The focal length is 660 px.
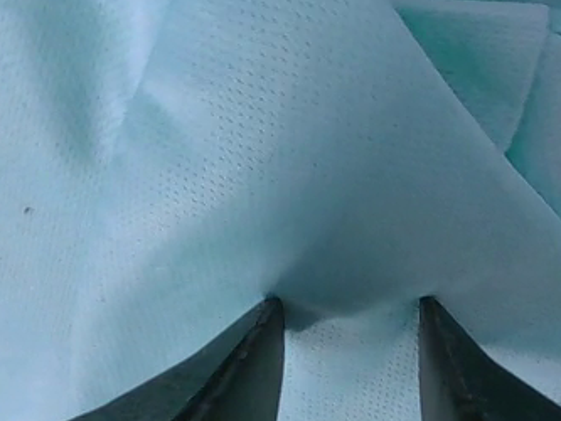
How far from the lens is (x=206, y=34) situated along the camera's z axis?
0.400 feet

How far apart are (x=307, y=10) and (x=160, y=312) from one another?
74 millimetres

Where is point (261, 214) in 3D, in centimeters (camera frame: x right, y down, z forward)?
(-0.3, 0.1, 13.2)

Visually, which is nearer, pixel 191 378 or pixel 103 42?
pixel 191 378

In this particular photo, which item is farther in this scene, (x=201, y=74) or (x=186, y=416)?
(x=201, y=74)

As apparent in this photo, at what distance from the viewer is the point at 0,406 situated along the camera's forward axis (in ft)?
0.625

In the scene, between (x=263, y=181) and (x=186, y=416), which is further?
(x=263, y=181)

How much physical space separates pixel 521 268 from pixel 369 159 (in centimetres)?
3.8

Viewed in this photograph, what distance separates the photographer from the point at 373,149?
0.122 meters

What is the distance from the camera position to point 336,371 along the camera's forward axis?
6.02 inches

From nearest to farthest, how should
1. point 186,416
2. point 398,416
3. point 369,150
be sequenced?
1. point 186,416
2. point 369,150
3. point 398,416

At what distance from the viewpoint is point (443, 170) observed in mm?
122

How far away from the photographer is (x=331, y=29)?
0.115 meters

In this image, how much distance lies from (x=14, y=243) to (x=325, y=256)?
75mm

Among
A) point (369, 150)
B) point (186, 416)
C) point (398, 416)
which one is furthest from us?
point (398, 416)

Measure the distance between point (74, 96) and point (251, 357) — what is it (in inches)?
2.62

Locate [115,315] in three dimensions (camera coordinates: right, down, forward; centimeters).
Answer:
(-3.6, 2.4, 15.4)

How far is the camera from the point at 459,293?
13.4 cm

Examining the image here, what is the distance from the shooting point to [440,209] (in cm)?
12.5

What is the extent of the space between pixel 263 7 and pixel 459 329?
67mm

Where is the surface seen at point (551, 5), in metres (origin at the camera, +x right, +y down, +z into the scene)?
(0.047, -0.035, 0.110)

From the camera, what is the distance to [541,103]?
0.381 ft
